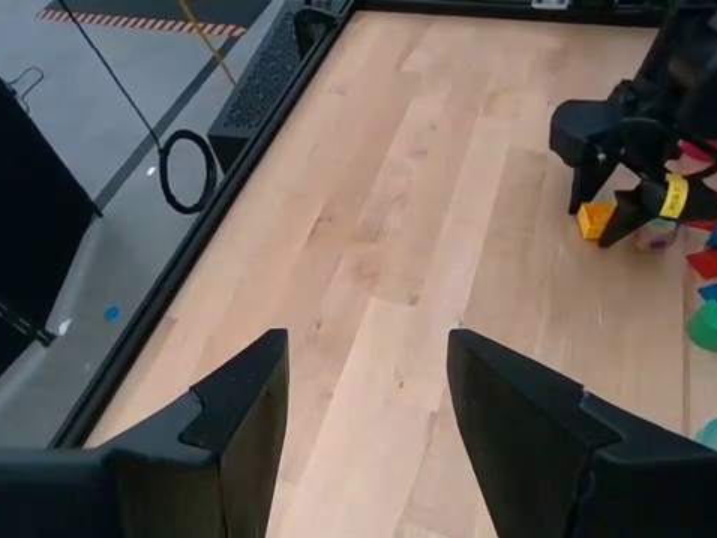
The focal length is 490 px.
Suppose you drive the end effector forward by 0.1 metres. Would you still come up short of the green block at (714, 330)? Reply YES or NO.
YES
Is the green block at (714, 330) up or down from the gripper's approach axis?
down
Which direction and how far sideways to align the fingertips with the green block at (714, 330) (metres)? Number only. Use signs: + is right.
+0.323
